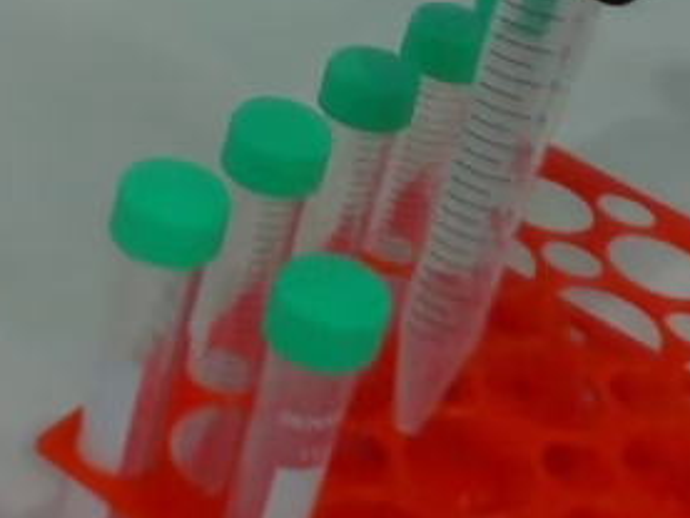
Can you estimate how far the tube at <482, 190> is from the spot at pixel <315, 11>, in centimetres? 29.0 cm.
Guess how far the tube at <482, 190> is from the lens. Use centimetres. 31.6 cm.
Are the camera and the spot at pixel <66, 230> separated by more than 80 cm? No.
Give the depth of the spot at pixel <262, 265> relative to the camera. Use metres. 0.306 m.
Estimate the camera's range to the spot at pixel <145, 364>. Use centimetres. 27.9 cm.
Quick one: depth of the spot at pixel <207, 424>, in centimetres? 31.0 cm.
